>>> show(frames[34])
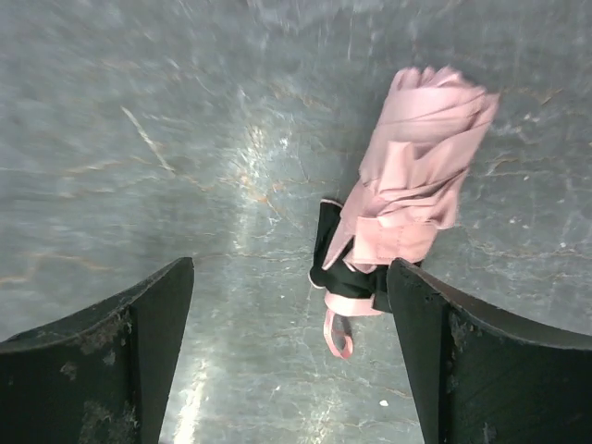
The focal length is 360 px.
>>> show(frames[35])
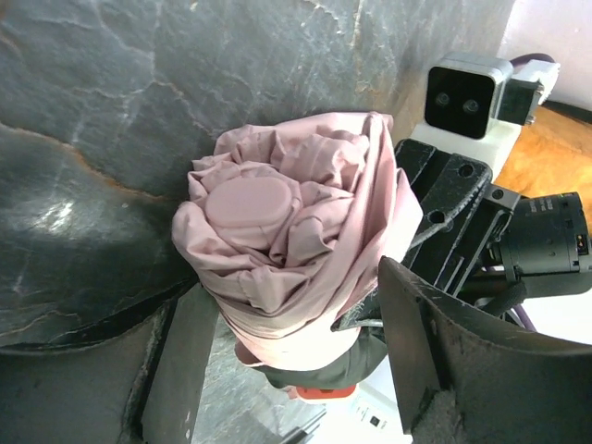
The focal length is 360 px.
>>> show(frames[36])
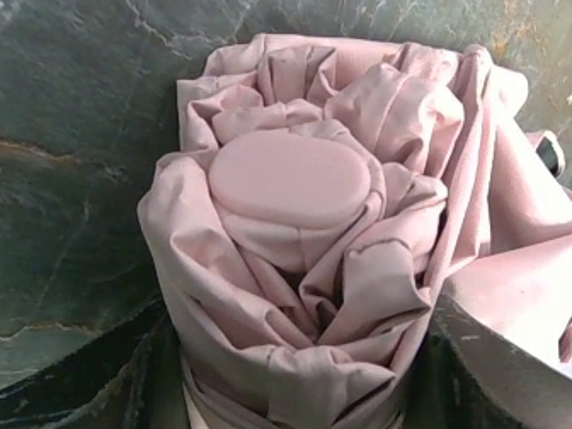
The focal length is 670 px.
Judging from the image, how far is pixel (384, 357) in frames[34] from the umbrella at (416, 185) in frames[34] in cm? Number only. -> 17.0
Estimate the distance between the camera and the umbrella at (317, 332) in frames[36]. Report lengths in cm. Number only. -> 10.7
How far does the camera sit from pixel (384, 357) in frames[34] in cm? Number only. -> 31.7
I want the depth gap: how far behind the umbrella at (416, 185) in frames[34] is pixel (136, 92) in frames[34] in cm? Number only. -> 6.9
